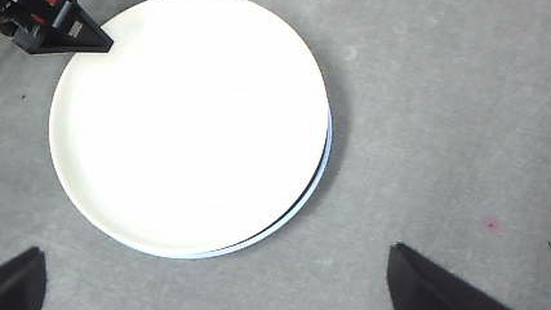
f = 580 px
Does the white plate located at x=187, y=132 fit in 100 millimeters of space side to side? Answer yes or no.
no
Can you tell how far the white plate located at x=187, y=132 is from the camera?
about 451 millimeters
